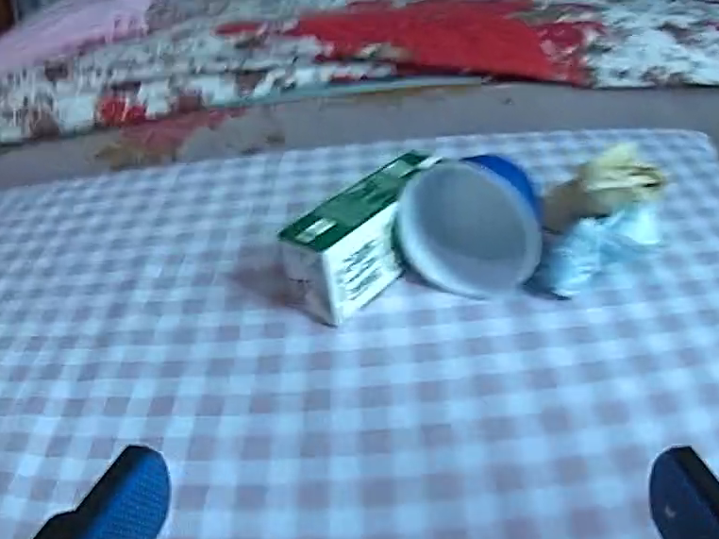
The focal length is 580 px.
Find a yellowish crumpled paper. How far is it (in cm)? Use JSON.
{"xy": [620, 182], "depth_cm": 31.0}
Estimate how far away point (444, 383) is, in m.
0.291
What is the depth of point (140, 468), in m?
0.101
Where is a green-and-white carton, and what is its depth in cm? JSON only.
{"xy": [351, 248], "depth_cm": 31.6}
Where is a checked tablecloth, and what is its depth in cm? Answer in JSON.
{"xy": [384, 475], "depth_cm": 24.8}
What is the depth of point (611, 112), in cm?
58.7
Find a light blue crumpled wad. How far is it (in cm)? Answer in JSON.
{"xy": [596, 248], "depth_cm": 32.2}
